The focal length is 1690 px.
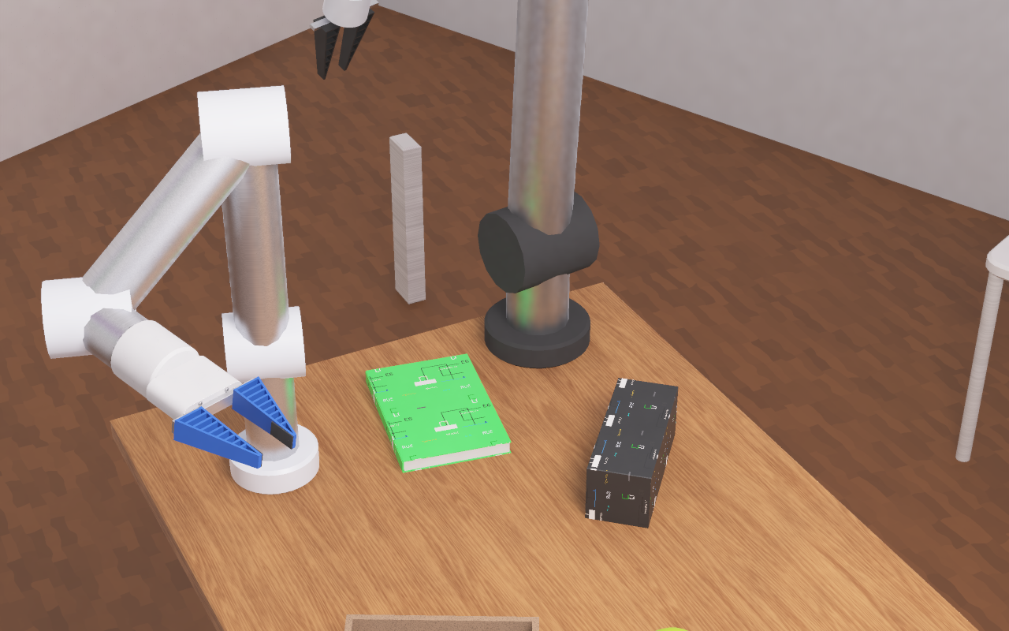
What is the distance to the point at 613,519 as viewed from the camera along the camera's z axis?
1935 millimetres

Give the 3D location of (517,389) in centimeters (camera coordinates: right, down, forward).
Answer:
(1.7, 9.4, 216.0)

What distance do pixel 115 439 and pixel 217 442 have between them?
1.796ft

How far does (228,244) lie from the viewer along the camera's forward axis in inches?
71.22

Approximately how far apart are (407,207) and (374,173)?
69.3 cm

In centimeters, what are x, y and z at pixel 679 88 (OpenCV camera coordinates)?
(48.3, -62.4, 465.7)

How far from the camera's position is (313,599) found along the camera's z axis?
183.0cm

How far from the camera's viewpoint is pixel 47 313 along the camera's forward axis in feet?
5.558

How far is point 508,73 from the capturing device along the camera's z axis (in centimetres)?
487.5

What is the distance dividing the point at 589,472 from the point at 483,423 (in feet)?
0.684

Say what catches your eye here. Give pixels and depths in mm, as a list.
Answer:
- book (437, 412): 2088 mm

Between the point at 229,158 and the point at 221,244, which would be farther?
the point at 221,244

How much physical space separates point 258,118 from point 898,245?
264.7 cm

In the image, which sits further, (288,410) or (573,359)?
(573,359)

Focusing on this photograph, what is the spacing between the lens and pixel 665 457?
79.06 inches

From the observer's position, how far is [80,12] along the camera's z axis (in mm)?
4448

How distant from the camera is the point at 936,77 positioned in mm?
4121

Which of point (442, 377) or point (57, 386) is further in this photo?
point (57, 386)
